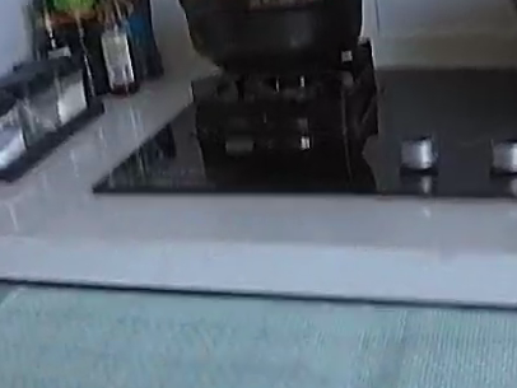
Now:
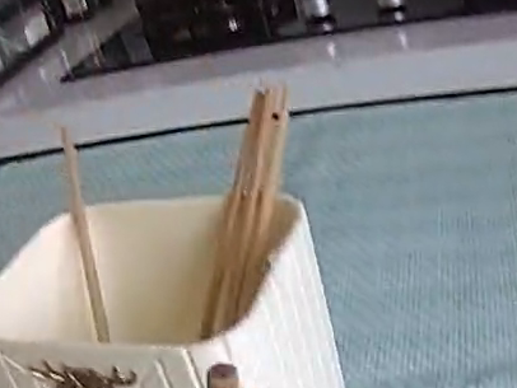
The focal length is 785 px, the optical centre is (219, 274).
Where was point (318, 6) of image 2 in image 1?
[420, 155]
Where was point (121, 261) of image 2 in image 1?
out of view
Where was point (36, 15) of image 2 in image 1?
[73, 85]
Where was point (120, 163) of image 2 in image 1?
[153, 332]
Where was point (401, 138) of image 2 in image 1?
[511, 371]
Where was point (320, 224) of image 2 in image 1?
out of view
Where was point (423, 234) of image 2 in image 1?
out of view
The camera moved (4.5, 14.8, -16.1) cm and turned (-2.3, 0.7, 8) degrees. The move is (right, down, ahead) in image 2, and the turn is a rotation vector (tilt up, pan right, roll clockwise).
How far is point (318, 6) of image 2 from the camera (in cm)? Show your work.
Match in image 1: (420, 155)
Lens distortion: too large to triangulate
Depth ≈ 87.7 cm
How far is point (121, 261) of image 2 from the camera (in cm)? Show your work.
Match in image 1: out of view, so can't triangulate
Depth ≈ 46.5 cm
